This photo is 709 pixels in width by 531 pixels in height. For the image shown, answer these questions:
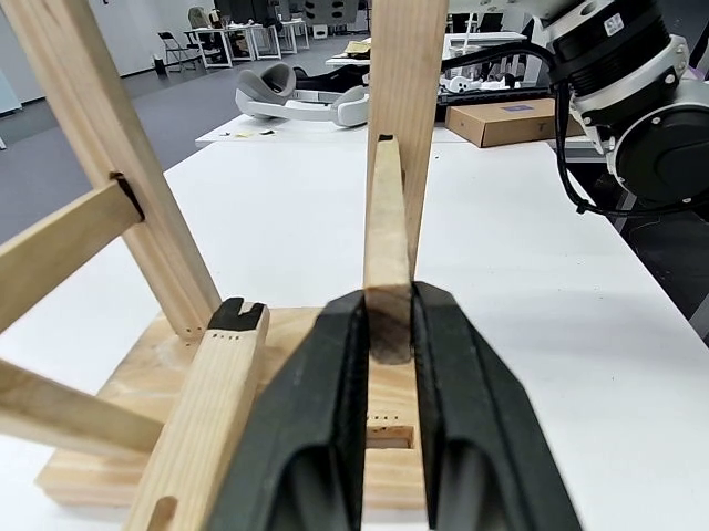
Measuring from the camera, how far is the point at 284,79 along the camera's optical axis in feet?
2.747

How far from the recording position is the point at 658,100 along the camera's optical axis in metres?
0.207

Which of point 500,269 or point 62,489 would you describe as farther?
point 500,269

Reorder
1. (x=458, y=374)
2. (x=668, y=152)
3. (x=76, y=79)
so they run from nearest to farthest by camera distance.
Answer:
(x=458, y=374) < (x=76, y=79) < (x=668, y=152)

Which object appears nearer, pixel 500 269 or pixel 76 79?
pixel 76 79

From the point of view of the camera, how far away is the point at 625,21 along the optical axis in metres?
0.193

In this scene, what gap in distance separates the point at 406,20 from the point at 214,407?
197mm

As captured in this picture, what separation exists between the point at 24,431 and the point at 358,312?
0.142 meters

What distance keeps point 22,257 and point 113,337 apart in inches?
7.79

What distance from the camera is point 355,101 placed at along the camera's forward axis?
779 millimetres

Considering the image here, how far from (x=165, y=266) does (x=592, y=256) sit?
40.9 centimetres

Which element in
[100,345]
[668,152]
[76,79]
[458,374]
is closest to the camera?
[458,374]

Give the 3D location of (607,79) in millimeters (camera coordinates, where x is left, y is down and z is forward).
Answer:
(-147, -129, 211)

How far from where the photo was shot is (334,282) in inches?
13.73

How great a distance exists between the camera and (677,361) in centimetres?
26.2

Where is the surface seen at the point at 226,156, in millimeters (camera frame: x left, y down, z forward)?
(294, -249, 664)

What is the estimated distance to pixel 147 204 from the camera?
0.192 metres

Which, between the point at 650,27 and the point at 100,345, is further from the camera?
the point at 100,345

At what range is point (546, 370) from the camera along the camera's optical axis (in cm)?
25.8

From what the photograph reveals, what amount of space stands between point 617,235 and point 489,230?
0.496 feet

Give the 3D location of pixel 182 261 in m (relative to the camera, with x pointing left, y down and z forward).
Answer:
(0.123, -0.013, 0.213)

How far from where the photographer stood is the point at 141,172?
182 mm

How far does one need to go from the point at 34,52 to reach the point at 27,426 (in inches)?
6.39
